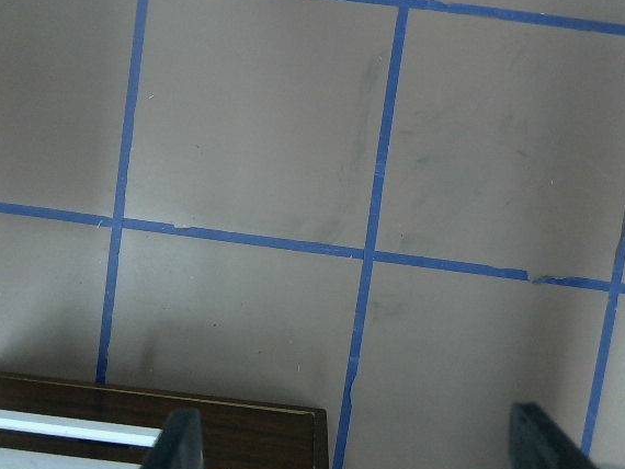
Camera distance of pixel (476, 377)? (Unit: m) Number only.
0.490

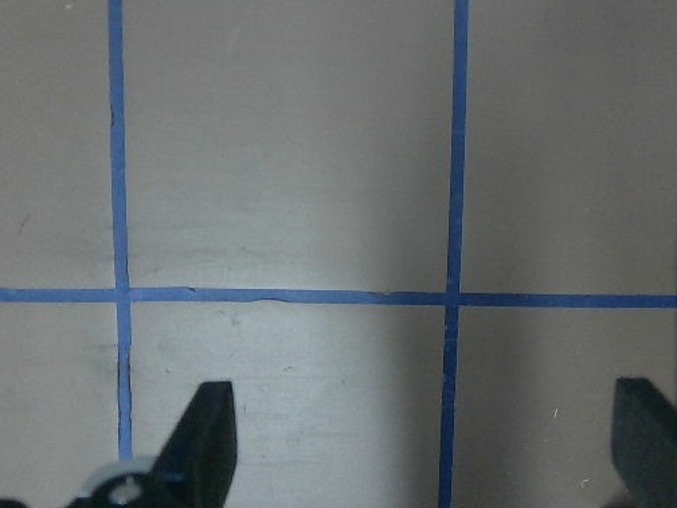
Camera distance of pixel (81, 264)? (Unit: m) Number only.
0.464

